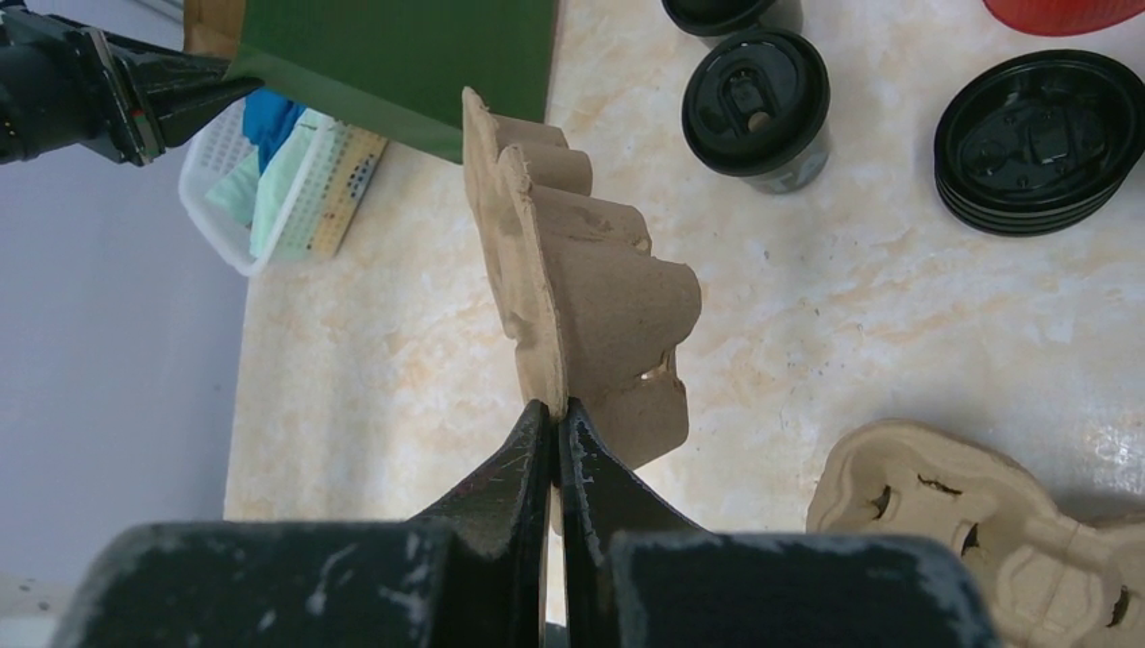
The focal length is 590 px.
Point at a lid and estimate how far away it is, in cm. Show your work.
Position in the image: (1039, 138)
Opposite edges: (1039, 53), (1039, 232)
Size in the image = 232 - 53 = 179 px
Real size: about 9.6 cm
Depth = focal length * real size / size in the image = 590 * 9.6 / 179 = 31.6 cm
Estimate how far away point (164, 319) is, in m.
0.792
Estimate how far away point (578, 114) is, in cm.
54.6
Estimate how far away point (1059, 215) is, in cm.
30.4
